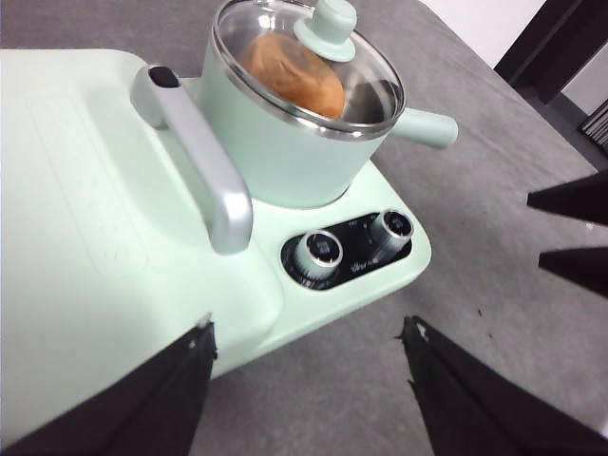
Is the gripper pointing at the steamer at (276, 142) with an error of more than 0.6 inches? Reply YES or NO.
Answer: YES
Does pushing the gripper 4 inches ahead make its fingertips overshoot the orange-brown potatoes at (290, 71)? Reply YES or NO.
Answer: NO
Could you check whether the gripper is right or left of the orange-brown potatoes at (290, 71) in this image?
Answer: right
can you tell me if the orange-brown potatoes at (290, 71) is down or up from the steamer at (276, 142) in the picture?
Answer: up
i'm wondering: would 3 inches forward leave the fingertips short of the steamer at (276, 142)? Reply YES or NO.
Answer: YES
